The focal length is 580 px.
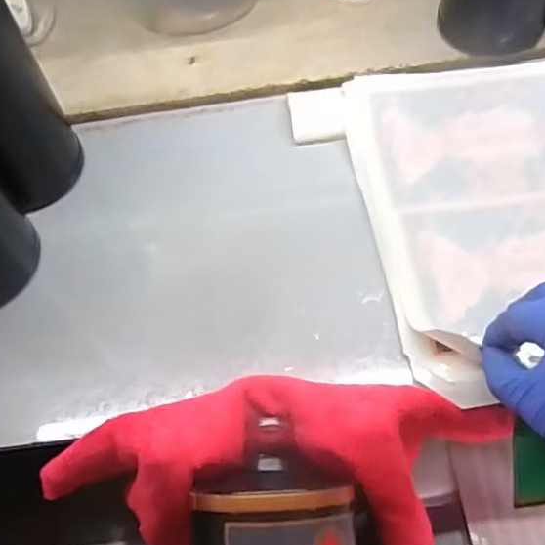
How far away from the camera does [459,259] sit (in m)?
0.356

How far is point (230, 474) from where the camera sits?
0.943 ft

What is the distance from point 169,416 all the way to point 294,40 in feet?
1.040

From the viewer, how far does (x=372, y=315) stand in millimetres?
343

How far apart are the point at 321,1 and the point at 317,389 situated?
0.342 meters

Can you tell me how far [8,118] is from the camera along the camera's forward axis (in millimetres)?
359

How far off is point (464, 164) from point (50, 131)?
0.276 metres

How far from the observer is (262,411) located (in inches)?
11.85

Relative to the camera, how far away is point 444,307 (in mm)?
338

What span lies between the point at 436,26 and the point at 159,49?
0.218 meters

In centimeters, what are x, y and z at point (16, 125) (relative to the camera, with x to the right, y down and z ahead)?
(-15.8, -9.0, 36.5)

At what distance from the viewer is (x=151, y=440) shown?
287mm

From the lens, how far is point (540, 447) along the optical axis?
269 millimetres

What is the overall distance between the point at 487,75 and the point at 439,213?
122 millimetres

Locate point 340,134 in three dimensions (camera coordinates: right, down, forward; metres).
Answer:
(0.048, -0.095, 0.410)

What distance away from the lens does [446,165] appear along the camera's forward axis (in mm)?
393

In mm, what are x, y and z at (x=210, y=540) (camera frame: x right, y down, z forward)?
(-28, 121, 260)
